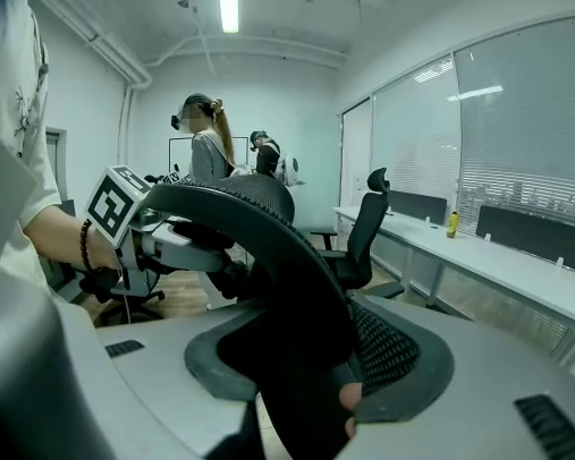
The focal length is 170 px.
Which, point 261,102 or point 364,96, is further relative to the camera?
point 261,102

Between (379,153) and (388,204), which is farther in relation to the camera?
(379,153)

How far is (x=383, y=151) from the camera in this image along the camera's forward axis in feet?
5.83

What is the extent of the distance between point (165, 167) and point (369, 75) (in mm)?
3599

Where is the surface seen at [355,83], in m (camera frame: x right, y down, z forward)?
(1.021, -2.374, 2.037)

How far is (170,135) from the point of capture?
2.42 meters

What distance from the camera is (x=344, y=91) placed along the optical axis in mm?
2370

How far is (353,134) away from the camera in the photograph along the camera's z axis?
7.919 feet

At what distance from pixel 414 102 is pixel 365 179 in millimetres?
1238

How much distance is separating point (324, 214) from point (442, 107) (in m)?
2.63

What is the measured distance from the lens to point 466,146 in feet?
2.61

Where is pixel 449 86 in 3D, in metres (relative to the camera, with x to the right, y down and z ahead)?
(1.346, -1.222, 0.755)

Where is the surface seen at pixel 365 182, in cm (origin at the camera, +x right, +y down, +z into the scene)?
(113.8, -68.5, 226.9)

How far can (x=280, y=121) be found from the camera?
271.8 centimetres

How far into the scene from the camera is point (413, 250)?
92.8cm

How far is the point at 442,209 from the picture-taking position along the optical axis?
1106 mm

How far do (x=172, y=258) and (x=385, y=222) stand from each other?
153.8 centimetres

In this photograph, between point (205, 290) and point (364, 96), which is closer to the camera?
point (205, 290)

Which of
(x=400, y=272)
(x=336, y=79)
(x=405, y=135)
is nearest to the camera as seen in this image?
(x=405, y=135)

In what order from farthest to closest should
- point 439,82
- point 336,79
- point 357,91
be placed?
point 336,79, point 357,91, point 439,82

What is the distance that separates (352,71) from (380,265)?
10.466ft

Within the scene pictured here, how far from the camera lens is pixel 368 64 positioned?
1652 millimetres

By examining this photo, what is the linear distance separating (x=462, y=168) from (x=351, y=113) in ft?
7.04
